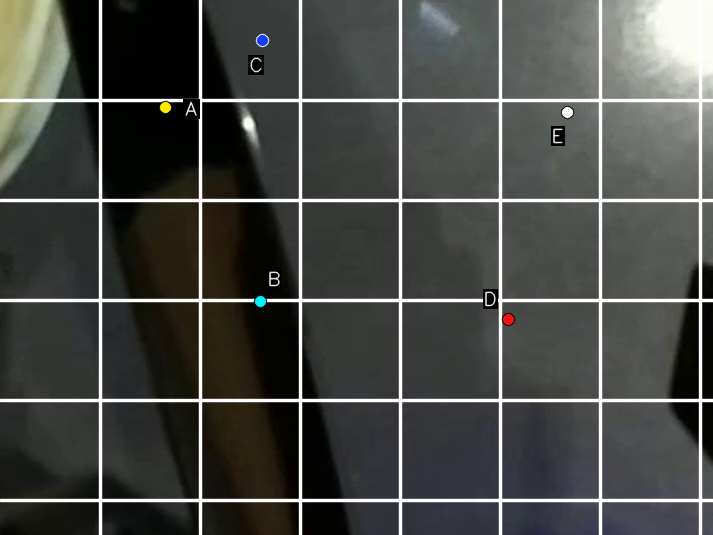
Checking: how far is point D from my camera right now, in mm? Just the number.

229

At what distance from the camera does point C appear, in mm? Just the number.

214

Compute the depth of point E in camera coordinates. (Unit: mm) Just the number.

223

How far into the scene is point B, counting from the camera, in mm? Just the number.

164

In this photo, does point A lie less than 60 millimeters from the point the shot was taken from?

no

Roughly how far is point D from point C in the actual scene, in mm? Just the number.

66

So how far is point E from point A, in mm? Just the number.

91

